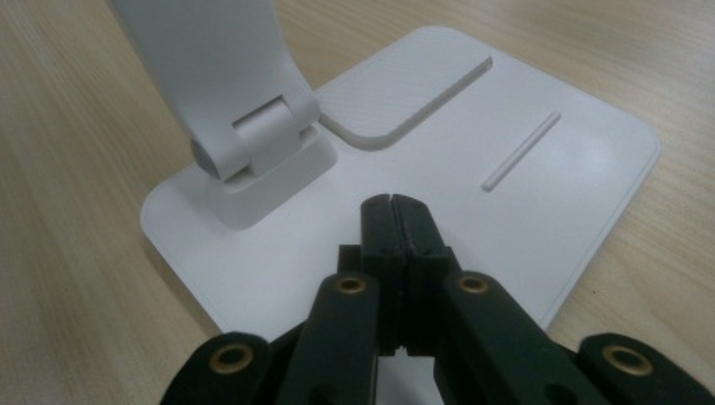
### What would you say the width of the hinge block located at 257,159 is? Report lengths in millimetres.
16 millimetres

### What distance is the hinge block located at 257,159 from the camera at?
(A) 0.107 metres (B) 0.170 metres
A

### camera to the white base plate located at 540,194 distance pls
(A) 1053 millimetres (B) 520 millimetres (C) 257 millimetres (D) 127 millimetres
D

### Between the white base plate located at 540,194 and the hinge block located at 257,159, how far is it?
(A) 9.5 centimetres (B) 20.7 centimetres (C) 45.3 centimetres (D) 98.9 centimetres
A

